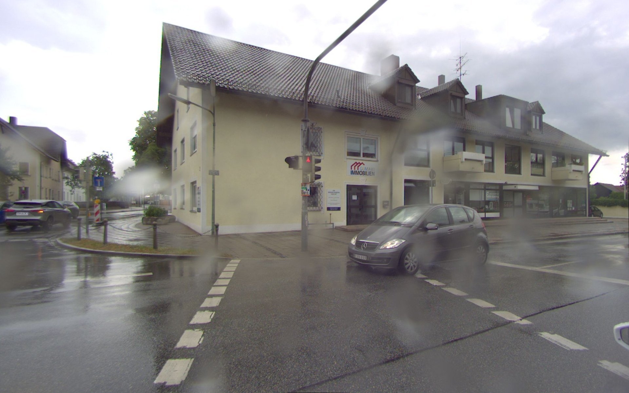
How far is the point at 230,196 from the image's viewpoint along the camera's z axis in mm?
14449

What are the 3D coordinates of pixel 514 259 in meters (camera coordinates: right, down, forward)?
(5.48, 1.61, 8.93)

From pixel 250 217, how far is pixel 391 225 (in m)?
8.55

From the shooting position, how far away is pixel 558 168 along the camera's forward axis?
27.1 meters

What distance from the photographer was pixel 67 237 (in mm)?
12436

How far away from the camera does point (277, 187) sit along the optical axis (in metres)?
15.6

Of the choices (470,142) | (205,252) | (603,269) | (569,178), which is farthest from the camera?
(569,178)

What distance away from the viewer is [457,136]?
73.0 ft

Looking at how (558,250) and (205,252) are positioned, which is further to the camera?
(558,250)

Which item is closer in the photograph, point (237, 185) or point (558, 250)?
point (558, 250)

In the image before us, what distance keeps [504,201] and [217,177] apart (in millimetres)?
21356

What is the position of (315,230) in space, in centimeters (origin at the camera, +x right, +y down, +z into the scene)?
(-4, 152, 1607)

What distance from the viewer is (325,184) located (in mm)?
16869

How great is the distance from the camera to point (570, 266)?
25.6 ft

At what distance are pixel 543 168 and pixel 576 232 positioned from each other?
12.2 meters

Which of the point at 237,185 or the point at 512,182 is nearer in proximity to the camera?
the point at 237,185

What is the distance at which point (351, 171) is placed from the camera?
57.6 ft

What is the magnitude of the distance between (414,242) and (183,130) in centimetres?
1532

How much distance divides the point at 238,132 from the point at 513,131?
2015 cm

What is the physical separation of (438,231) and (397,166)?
12.3 meters

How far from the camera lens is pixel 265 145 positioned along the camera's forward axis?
1523 centimetres

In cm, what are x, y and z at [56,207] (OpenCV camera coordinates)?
(-1520, 47, 1881)

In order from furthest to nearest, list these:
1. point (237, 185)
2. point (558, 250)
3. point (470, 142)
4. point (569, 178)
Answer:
point (569, 178)
point (470, 142)
point (237, 185)
point (558, 250)
